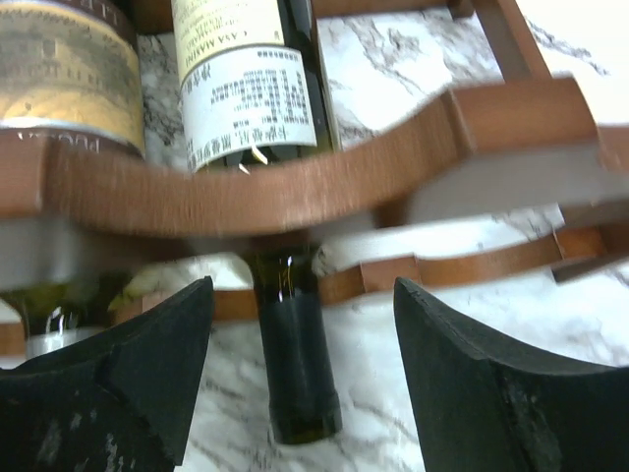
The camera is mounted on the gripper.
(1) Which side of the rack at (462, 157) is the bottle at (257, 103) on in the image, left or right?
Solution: Left
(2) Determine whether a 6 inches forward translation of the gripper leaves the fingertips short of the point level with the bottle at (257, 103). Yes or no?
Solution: No
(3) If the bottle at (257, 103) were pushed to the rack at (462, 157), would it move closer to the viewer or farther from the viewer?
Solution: Closer
